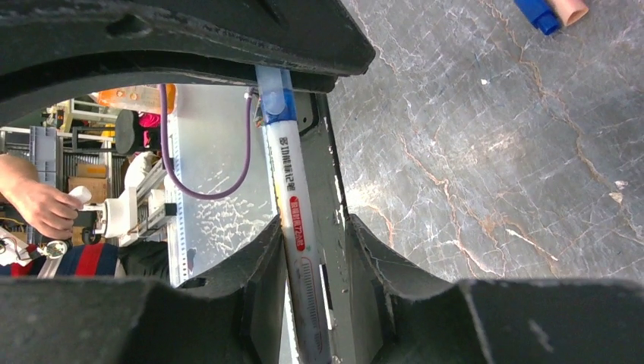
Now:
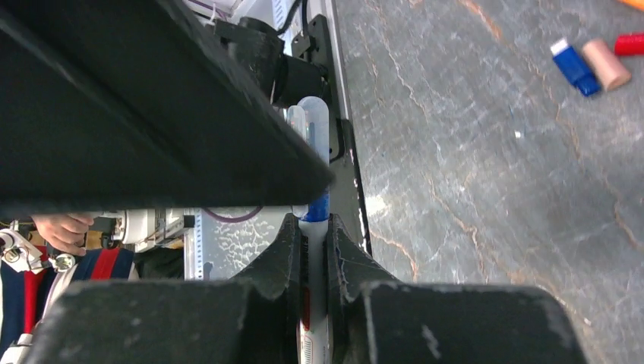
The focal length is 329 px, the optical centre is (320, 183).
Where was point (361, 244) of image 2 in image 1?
[339, 211]
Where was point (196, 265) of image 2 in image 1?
[180, 253]
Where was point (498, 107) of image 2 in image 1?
[464, 56]
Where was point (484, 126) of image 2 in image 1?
[451, 77]
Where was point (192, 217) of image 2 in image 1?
[174, 205]
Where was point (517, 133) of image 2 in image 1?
[483, 81]
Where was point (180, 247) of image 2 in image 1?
[164, 239]
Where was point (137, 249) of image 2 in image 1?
[120, 243]
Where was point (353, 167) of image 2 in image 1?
[328, 135]
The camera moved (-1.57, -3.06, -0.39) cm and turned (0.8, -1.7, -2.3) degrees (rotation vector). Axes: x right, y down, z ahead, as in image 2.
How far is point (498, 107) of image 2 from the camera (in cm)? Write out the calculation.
In image 1: (464, 56)
Lens distortion: small
With the camera's turn undone = (464, 56) rotated by (-0.8, 1.7, 2.3) degrees = (480, 66)
Parallax in y = 66 − 107 = -41 px
Pixels from centre = 66 − 183 = -117 px
Depth = (focal length × move down − pixels from centre × move ahead) ÷ parallax = (329 × (-3.06) − (-117) × (-0.39)) ÷ (-41) = (-1006.74 − 45.63) ÷ (-41) = -1052.37 ÷ (-41) = 25.7 cm
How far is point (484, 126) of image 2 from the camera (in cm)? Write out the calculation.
In image 1: (451, 77)
Lens distortion: small
With the camera's turn undone = (451, 77) rotated by (-0.8, 1.7, 2.3) degrees = (466, 86)
Parallax in y = 86 − 126 = -40 px
Pixels from centre = 86 − 183 = -97 px
Depth = (focal length × move down − pixels from centre × move ahead) ÷ parallax = (329 × (-3.06) − (-97) × (-0.39)) ÷ (-40) = (-1006.74 − 37.83) ÷ (-40) = -1044.57 ÷ (-40) = 26.1 cm
